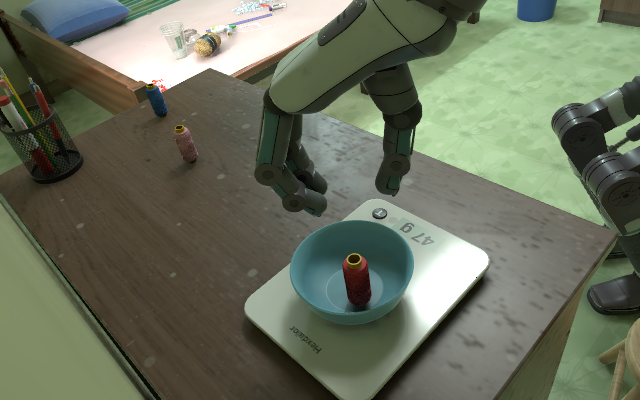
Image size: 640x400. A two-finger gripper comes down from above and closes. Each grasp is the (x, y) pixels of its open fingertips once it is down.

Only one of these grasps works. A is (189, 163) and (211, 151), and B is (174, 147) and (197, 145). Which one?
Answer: B

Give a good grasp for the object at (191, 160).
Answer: [[171, 150], [200, 140]]

